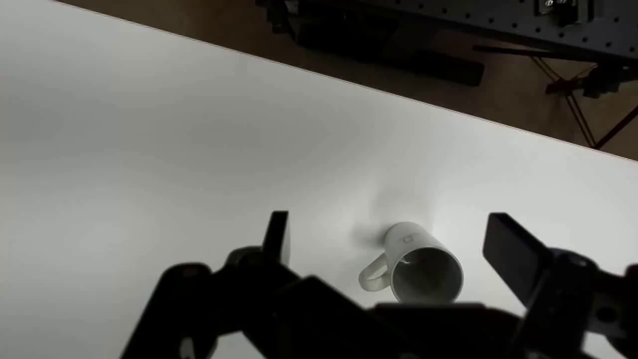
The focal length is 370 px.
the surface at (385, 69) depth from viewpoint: 145.5 centimeters
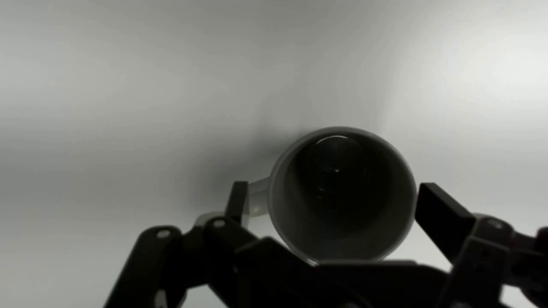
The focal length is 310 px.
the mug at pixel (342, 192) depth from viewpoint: 29.3 centimeters
